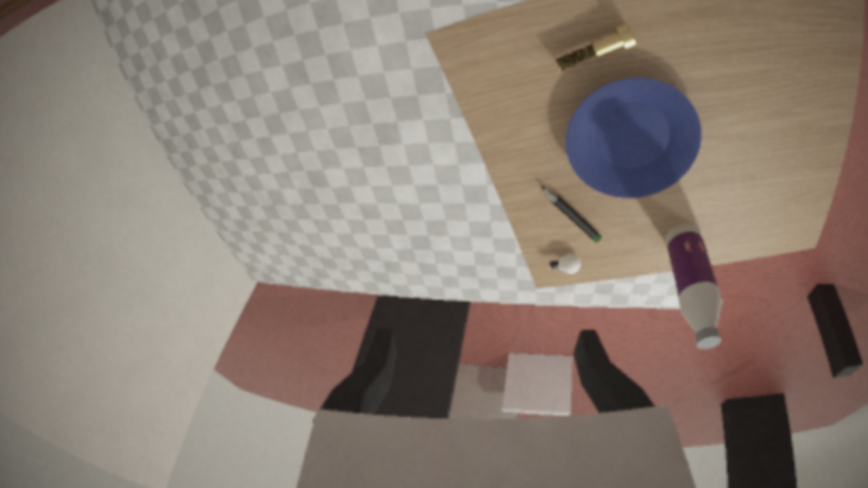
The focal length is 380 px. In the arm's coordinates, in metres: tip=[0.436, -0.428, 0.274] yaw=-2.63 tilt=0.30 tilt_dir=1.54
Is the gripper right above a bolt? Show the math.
Bolt: at (598, 48)
Where the gripper would land: (522, 58)
Gap right in the picture ≈ 0.070 m
Gap up in the picture ≈ 0.028 m
Picture right, in the arm's axes = (cos(yaw), sin(yaw)) = (cos(-2.63), sin(-2.63)) = (-0.872, -0.490)
Picture up, in the arm's axes = (-sin(yaw), cos(yaw)) = (0.490, -0.872)
Move = gap right × picture right + gap up × picture up = 0.070 × (-0.872, -0.490) + 0.028 × (0.490, -0.872) = (-0.047, -0.059) m
Goal = tip + move = (0.436, -0.428) + (-0.047, -0.059) = (0.389, -0.487) m
Distance to move = √((-0.047)² + (-0.059)²) = 0.075 m
Lined up (within 0.02 m)? 0.075 ≥ 0.02, so no
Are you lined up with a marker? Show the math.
Marker: at (573, 215)
Where the gripper would land: (522, 58)
Gap right in the picture ≈ 0.087 m
Gap up in the picture ≈ -0.191 m
Picture right, in the arm's axes = (cos(yaw), sin(yaw)) = (cos(-2.63), sin(-2.63)) = (-0.872, -0.490)
Picture up, in the arm's axes = (-sin(yaw), cos(yaw)) = (0.490, -0.872)
Move = gap right × picture right + gap up × picture up = 0.087 × (-0.872, -0.490) + (-0.191) × (0.490, -0.872) = (-0.169, 0.124) m
Goal = tip + move = (0.436, -0.428) + (-0.169, 0.124) = (0.267, -0.304) m
Distance to move = √((-0.169)² + 0.124²) = 0.210 m
Lined up (within 0.02 m)? 0.210 ≥ 0.02, so no
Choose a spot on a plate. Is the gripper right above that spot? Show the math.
Plate: at (634, 137)
Where the gripper would land: (522, 58)
Gap right in the picture ≈ 0.134 m
Gap up in the picture ≈ -0.070 m
Picture right, in the arm's axes = (cos(yaw), sin(yaw)) = (cos(-2.63), sin(-2.63)) = (-0.872, -0.490)
Picture up, in the arm's axes = (-sin(yaw), cos(yaw)) = (0.490, -0.872)
Move = gap right × picture right + gap up × picture up = 0.134 × (-0.872, -0.490) + (-0.070) × (0.490, -0.872) = (-0.151, -0.005) m
Goal = tip + move = (0.436, -0.428) + (-0.151, -0.005) = (0.285, -0.433) m
Distance to move = √((-0.151)² + (-0.005)²) = 0.151 m
Lined up (within 0.02 m)? 0.151 ≥ 0.02, so no
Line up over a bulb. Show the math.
Bulb: at (566, 264)
Where the gripper would land: (522, 58)
Gap right in the picture ≈ 0.096 m
Gap up in the picture ≈ -0.275 m
Picture right, in the arm's axes = (cos(yaw), sin(yaw)) = (cos(-2.63), sin(-2.63)) = (-0.872, -0.490)
Picture up, in the arm's axes = (-sin(yaw), cos(yaw)) = (0.490, -0.872)
Move = gap right × picture right + gap up × picture up = 0.096 × (-0.872, -0.490) + (-0.275) × (0.490, -0.872) = (-0.218, 0.193) m
Goal = tip + move = (0.436, -0.428) + (-0.218, 0.193) = (0.218, -0.235) m
Distance to move = √((-0.218)² + 0.193²) = 0.291 m
Lined up already (within 0.02 m)? 0.291 ≥ 0.02, so no
